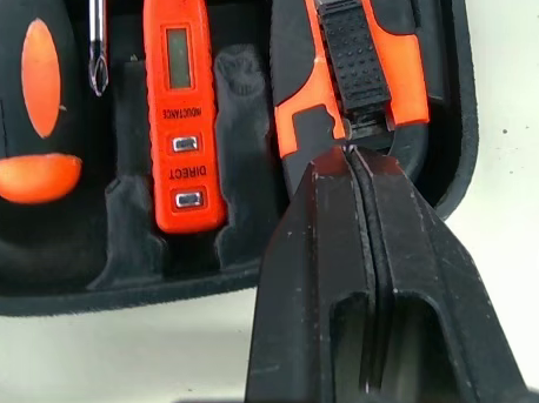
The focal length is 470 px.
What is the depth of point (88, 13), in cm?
12.8
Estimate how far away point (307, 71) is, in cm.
11.5
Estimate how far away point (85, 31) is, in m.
0.13
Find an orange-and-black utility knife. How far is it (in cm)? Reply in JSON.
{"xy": [339, 19], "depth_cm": 11.7}
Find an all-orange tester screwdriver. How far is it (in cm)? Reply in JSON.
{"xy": [175, 79], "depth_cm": 12.0}
